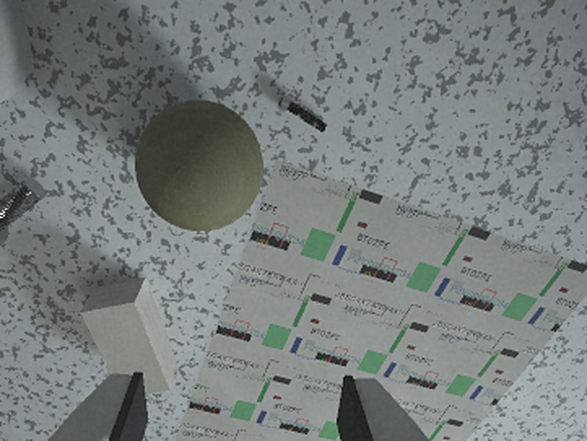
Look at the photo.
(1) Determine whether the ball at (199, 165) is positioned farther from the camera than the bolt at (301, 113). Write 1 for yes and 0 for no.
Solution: 0
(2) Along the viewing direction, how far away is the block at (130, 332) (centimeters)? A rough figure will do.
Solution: ~21 centimeters.
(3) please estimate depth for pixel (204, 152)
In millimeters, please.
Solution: ~154 millimeters.
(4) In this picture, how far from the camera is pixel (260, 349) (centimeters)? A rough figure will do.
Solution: ~26 centimeters.
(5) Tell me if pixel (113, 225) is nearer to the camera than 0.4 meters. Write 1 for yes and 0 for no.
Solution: 1
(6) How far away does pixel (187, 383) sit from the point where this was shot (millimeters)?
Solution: ~259 millimeters.
